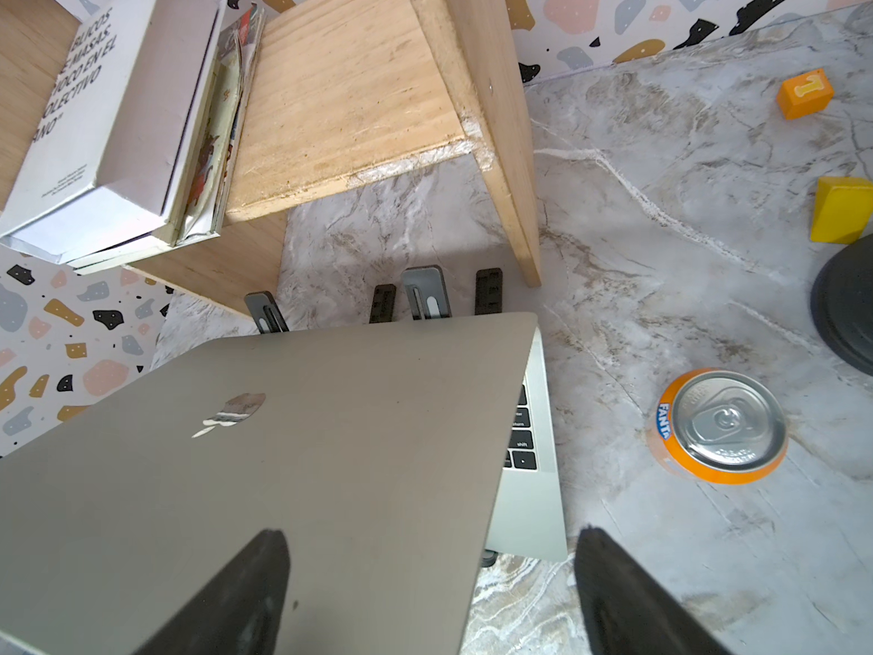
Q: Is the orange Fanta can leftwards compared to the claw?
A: no
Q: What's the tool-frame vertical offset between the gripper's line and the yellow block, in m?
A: 0.037 m up
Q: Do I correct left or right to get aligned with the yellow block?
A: right
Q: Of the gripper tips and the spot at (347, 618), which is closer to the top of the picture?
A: the gripper tips
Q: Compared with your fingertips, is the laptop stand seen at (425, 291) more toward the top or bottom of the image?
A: top
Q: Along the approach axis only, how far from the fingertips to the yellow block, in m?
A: 0.251 m
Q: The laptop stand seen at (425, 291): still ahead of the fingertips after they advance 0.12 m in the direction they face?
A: yes
